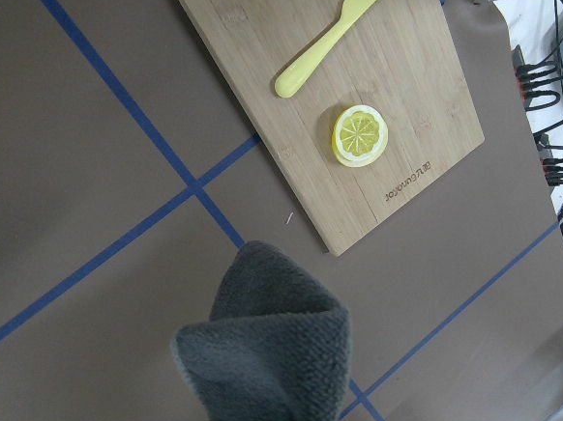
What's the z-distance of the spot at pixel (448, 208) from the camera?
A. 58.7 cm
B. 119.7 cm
A.

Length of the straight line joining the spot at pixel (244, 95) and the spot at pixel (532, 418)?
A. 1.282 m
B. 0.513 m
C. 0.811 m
C.

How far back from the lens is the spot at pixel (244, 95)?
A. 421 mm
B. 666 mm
A.

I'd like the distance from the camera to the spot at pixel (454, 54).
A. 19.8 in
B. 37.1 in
A.

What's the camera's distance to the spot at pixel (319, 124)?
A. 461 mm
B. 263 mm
A.

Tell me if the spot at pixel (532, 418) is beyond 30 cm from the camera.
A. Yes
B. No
A.

